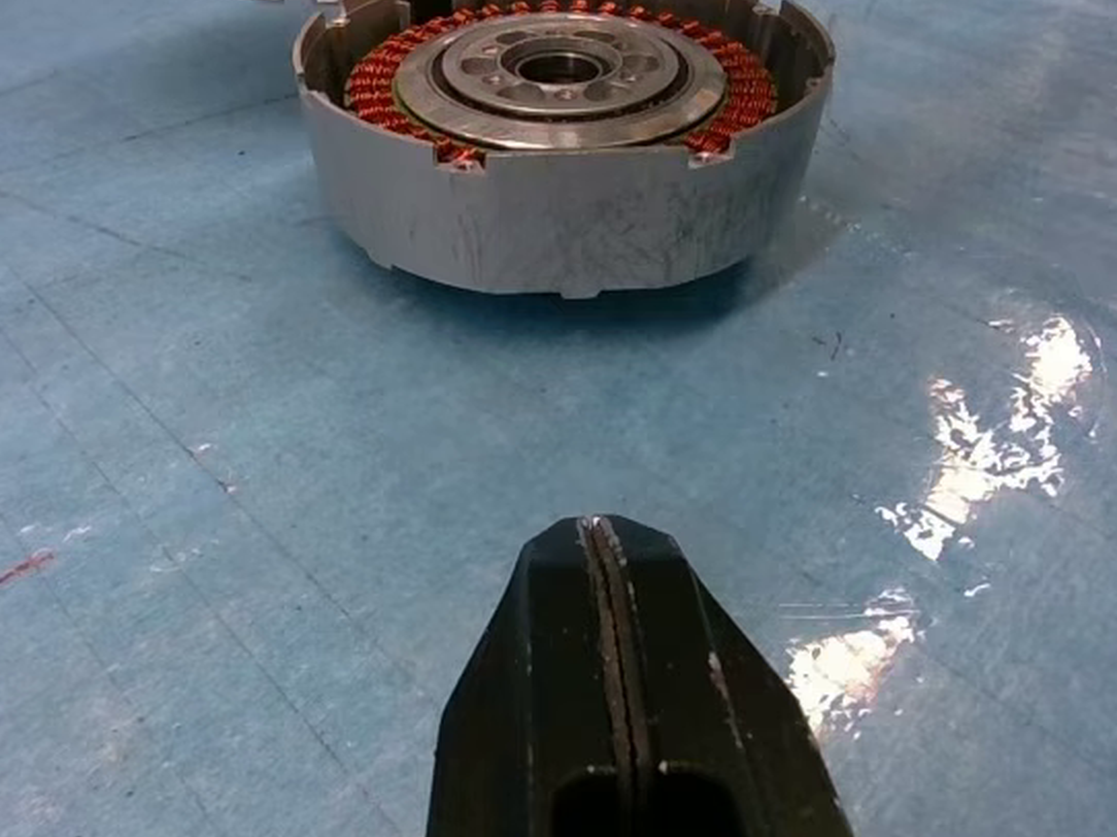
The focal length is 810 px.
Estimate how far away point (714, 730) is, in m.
0.06
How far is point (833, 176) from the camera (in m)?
0.18
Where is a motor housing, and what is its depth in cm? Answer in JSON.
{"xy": [561, 128], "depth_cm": 13.5}
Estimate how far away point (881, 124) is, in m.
0.20
